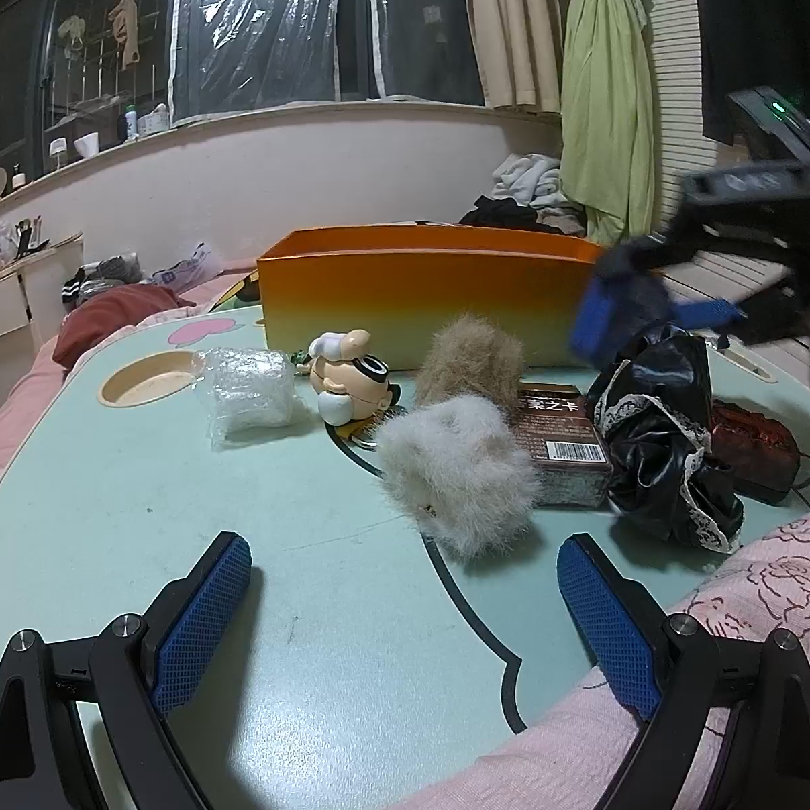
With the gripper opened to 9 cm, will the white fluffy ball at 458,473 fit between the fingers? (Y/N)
Y

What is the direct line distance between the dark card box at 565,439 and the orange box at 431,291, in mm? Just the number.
101

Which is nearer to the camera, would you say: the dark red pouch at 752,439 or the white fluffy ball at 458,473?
white fluffy ball

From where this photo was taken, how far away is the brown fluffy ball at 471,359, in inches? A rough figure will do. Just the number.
6

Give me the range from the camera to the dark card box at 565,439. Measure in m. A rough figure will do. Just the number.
0.14

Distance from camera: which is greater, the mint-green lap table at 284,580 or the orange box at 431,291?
orange box

